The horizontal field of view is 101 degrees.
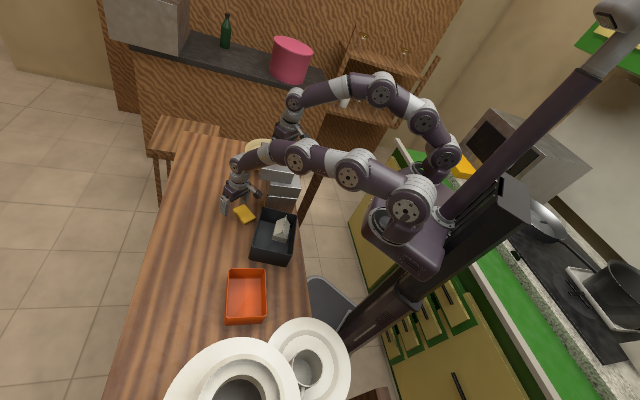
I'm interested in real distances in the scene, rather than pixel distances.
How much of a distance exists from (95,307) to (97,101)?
6.411 ft

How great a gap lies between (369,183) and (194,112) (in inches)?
68.91

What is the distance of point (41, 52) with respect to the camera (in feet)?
7.334

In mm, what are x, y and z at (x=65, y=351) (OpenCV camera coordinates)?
(-1166, 694, 1209)

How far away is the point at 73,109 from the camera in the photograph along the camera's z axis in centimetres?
221.3

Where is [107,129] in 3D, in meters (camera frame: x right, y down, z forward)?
(-1.763, -0.585, 2.190)

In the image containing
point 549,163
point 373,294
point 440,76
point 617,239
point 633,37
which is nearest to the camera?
point 633,37

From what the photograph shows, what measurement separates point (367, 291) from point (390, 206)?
1.505 m

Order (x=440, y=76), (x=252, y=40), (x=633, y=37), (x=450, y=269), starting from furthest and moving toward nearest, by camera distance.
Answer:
(x=440, y=76) > (x=252, y=40) > (x=450, y=269) > (x=633, y=37)

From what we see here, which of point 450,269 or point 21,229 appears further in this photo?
point 21,229

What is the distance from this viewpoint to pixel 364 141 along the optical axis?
3.118 m

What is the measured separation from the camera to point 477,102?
109.42 inches

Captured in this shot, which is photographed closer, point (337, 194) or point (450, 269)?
point (450, 269)

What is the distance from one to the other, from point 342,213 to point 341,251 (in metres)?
0.428

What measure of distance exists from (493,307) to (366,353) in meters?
0.899

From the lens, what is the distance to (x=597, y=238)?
70.78 inches

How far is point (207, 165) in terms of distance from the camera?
1.233 m

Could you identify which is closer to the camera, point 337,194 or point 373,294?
point 373,294

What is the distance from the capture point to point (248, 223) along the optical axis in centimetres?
108.2

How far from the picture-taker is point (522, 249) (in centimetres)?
135.4

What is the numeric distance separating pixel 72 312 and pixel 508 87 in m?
3.609

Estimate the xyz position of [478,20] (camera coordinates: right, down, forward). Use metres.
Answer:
(1.583, -1.793, 2.635)

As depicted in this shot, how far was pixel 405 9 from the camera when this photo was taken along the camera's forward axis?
2.173 m
